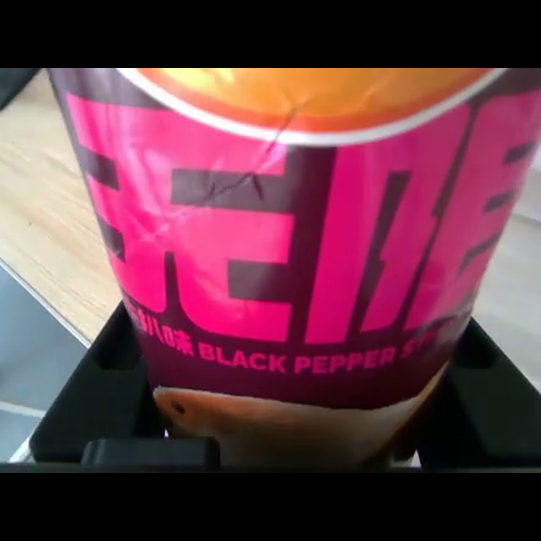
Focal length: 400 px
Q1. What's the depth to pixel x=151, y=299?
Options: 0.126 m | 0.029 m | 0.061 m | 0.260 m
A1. 0.061 m

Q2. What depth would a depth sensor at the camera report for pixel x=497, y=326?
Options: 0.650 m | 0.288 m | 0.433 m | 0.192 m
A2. 0.192 m

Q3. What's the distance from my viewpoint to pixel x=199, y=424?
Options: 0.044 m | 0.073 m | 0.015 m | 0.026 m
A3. 0.073 m

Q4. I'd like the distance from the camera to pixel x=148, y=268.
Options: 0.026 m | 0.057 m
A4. 0.057 m

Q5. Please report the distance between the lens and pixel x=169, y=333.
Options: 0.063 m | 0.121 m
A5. 0.063 m

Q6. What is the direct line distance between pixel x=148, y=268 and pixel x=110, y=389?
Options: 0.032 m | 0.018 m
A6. 0.032 m

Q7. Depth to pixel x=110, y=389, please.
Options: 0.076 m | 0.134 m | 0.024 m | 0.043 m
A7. 0.076 m

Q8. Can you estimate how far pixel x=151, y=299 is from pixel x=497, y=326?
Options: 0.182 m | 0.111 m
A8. 0.182 m

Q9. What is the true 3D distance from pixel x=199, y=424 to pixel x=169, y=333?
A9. 0.022 m

